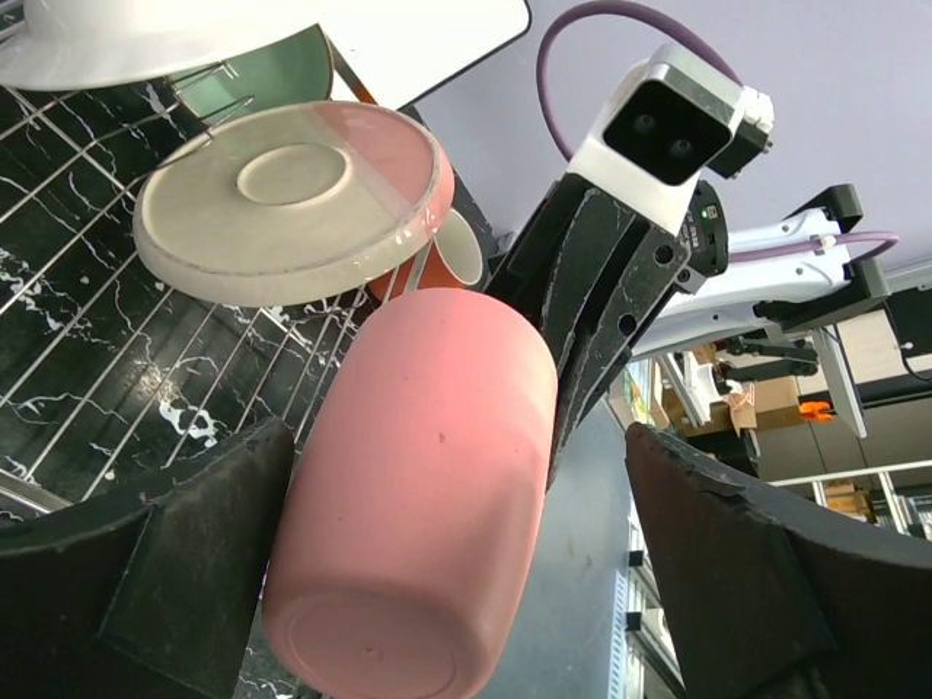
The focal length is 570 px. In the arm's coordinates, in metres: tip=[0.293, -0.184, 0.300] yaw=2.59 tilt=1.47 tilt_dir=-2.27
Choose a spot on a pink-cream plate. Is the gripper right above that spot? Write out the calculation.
Pink-cream plate: pixel (291, 195)
Where the gripper would land: (460, 428)
Offset right in the picture ≈ 0.024 m, ignoring height (the point only appears left of the landing spot because of the viewpoint)
Offset up in the picture ≈ 0.196 m
Picture right, in the arm's axes = (cos(yaw), sin(yaw)) = (cos(2.59), sin(2.59)) = (-0.852, 0.524)
Picture up, in the arm's axes = (-sin(yaw), cos(yaw)) = (-0.524, -0.852)
Move = offset right × picture right + offset up × picture up = 0.024 × (-0.852, 0.524) + 0.196 × (-0.524, -0.852) = (-0.123, -0.154) m
Goal = tip + move = (0.293, -0.184) + (-0.123, -0.154) = (0.170, -0.338) m
Distance to move = √((-0.123)² + (-0.154)²) = 0.197 m
Lined up (within 0.02 m)? 0.197 ≥ 0.02, so no
